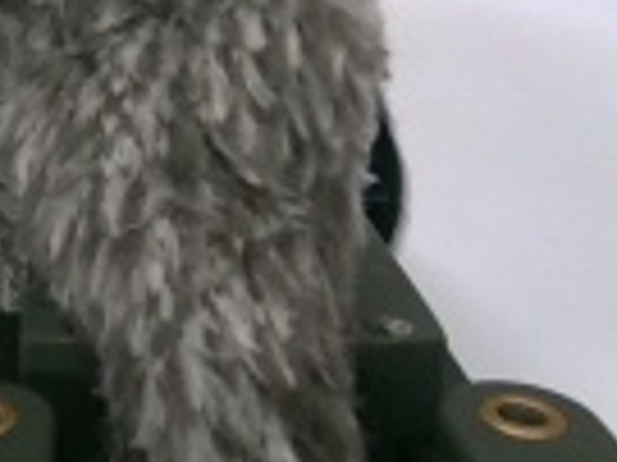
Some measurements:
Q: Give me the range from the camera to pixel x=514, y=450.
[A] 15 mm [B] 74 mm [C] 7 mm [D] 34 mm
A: B
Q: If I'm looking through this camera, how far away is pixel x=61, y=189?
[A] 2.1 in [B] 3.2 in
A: B
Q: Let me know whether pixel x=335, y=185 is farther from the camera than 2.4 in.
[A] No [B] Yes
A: B
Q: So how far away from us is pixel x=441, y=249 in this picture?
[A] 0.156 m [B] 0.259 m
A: B
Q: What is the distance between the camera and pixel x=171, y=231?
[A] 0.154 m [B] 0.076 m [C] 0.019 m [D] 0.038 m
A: B
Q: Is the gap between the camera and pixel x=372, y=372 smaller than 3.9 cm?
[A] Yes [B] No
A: B
